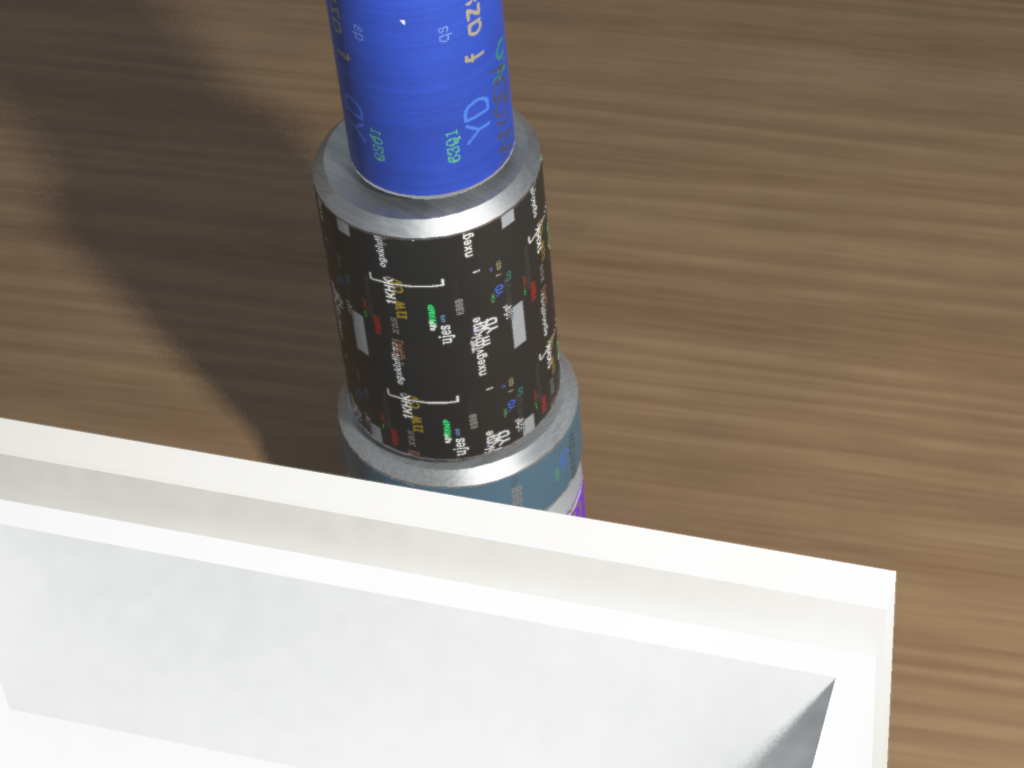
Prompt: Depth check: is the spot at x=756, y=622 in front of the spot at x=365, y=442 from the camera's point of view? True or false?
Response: True

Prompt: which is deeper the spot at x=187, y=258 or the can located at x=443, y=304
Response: The spot at x=187, y=258

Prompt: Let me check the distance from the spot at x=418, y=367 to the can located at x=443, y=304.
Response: 3.0 centimetres

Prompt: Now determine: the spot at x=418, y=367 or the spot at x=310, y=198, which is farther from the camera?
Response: The spot at x=310, y=198

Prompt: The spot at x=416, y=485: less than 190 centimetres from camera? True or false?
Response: True

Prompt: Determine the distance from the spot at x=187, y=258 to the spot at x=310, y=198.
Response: 6.0 centimetres

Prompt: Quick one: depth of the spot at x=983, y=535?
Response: 94.9 centimetres

